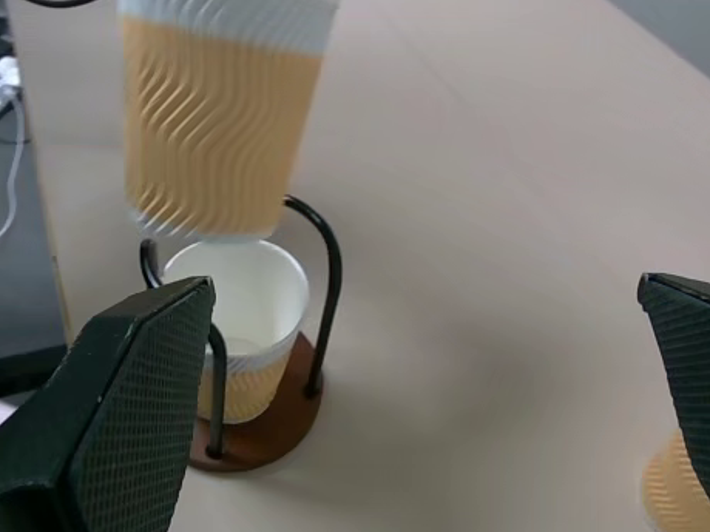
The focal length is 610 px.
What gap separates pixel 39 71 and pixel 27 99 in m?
0.037

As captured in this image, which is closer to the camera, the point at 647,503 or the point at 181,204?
the point at 181,204

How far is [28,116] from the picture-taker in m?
0.471

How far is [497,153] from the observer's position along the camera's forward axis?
0.546 meters

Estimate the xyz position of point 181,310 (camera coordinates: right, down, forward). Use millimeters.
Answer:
(-25, 6, 90)

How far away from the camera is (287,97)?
0.206m

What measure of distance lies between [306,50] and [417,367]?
0.243m

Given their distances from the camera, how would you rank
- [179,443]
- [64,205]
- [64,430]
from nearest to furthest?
[64,430], [179,443], [64,205]

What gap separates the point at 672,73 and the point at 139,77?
737mm

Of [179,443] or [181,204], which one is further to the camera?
[181,204]

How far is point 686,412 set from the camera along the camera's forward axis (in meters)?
0.091

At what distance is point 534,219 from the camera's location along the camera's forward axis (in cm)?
50.1

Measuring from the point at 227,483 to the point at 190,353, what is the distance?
25.4 cm

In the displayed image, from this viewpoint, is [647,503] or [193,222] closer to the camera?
[193,222]

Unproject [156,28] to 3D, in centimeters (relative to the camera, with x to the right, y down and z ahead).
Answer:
(-6.1, -7.3, 18.3)

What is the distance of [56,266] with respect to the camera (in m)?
0.390

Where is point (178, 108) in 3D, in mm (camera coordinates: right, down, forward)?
(-58, -52, 198)

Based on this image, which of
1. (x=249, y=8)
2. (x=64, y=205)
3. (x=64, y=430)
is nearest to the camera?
(x=64, y=430)

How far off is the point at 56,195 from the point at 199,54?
0.945ft

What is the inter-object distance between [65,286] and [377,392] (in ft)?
0.668

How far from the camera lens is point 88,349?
0.242 feet

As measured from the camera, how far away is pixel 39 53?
0.515 metres

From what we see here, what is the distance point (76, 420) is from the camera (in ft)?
0.207
